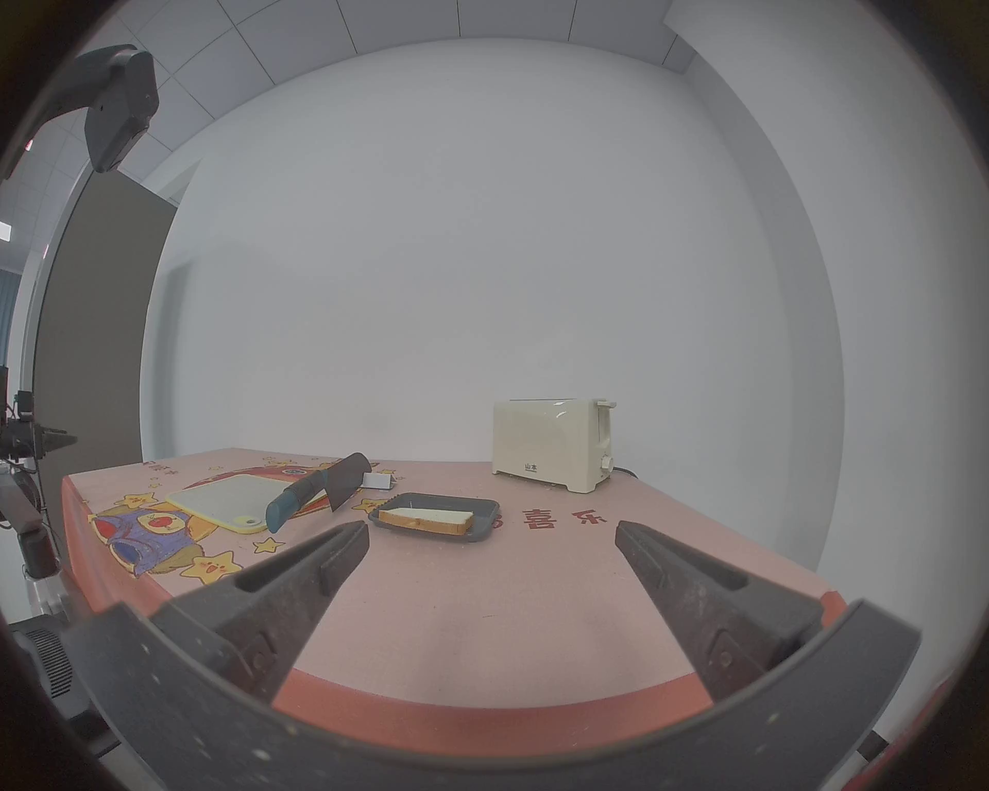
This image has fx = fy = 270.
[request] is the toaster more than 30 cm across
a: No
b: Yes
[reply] a
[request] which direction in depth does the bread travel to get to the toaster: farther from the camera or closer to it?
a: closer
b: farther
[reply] b
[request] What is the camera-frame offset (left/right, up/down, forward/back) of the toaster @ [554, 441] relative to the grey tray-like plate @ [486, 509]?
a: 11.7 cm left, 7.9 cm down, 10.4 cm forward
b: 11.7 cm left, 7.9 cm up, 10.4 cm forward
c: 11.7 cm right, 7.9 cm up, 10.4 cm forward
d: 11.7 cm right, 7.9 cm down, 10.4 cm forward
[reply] c
